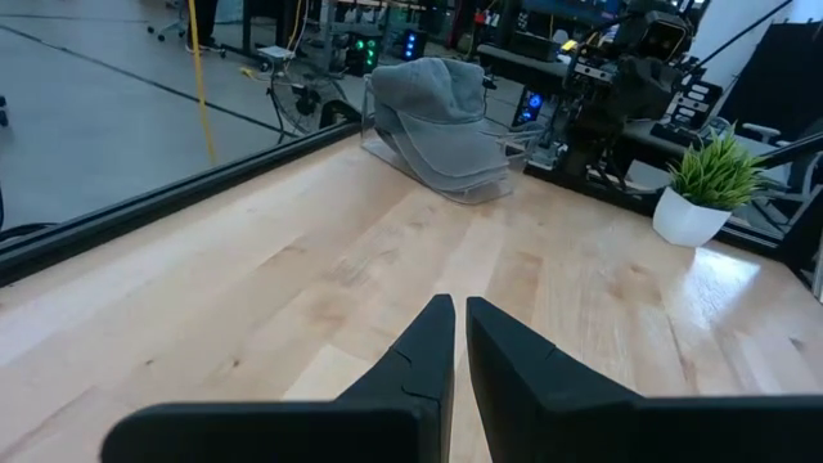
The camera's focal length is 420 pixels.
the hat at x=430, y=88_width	14.0 centimetres
